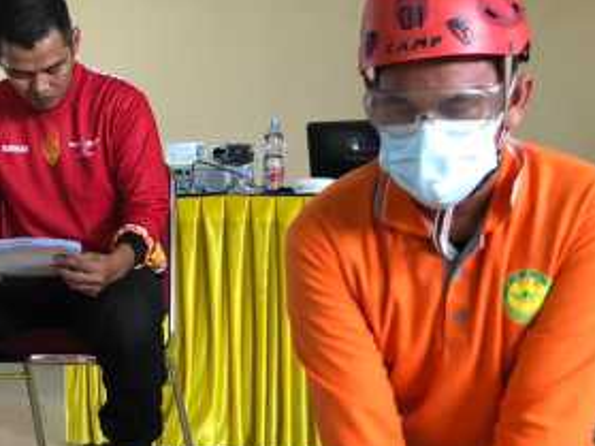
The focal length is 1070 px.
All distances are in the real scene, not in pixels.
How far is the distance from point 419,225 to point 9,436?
7.31ft

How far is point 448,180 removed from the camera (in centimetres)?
125

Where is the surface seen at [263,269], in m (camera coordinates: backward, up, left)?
(-2.90, -0.13, 0.09)

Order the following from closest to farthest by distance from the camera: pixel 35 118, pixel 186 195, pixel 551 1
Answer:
pixel 35 118 → pixel 186 195 → pixel 551 1

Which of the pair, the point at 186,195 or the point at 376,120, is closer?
the point at 376,120

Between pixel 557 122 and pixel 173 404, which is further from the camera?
pixel 557 122

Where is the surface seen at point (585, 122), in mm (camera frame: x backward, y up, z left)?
(-5875, 516, -1506)

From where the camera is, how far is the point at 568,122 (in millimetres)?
5891

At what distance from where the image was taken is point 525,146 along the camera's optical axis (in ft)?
4.48

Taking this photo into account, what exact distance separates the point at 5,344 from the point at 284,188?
41.5 inches

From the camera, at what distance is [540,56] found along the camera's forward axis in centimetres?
589

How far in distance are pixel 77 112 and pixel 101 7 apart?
438cm

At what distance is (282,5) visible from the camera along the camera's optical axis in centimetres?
624

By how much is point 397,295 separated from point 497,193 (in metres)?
0.17

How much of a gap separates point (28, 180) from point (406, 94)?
1251 millimetres

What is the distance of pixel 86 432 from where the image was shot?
121 inches

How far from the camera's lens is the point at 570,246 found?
4.18 feet

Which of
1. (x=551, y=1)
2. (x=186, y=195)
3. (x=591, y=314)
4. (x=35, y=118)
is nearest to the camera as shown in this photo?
(x=591, y=314)

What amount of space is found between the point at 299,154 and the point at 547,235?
4894mm

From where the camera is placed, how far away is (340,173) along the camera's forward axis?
134 inches

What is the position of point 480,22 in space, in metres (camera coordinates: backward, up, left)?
(-1.22, 0.22, -0.20)

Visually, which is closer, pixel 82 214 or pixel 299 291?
pixel 299 291

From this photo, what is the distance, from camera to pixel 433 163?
1241mm
